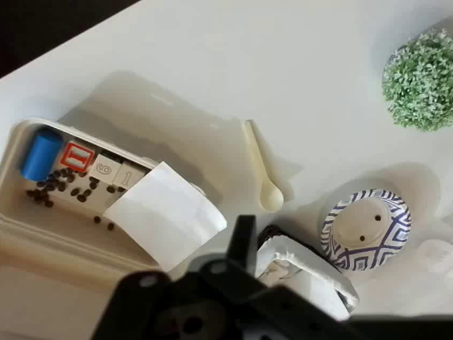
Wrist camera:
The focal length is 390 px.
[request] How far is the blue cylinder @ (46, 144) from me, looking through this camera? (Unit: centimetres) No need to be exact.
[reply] Approximately 48 cm.
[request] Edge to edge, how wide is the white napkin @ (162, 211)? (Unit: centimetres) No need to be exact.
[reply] I'd put it at 12 cm.
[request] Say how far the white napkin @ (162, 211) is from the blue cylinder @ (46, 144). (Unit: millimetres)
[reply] The distance is about 160 mm.
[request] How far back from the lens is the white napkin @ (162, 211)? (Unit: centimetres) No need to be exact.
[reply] The white napkin @ (162, 211) sits about 53 cm away.
